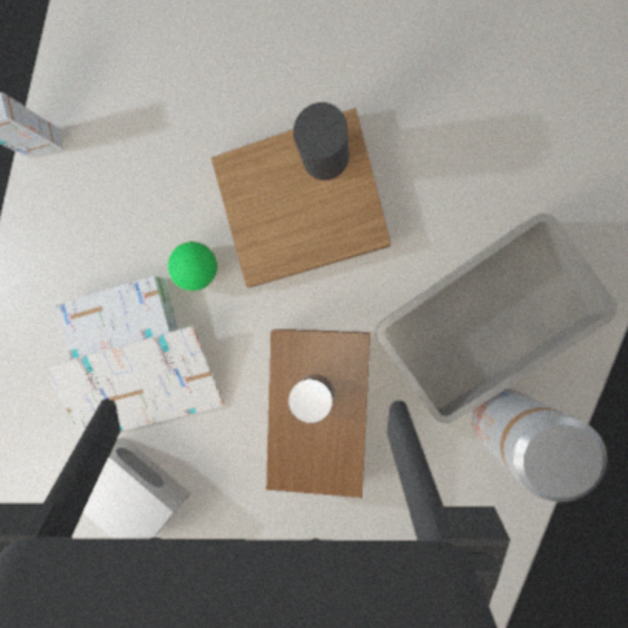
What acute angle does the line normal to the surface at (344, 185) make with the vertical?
1 deg
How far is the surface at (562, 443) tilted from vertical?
90 deg
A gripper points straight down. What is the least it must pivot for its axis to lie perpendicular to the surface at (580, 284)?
89 deg
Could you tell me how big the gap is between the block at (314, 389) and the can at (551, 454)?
3.5 inches
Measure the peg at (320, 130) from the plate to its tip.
2.4 inches
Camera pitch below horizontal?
85 deg
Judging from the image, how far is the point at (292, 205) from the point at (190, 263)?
3.8 inches
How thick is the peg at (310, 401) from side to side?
1.2 inches
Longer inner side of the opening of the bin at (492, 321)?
5.7 inches
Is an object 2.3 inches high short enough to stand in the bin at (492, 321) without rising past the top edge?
no
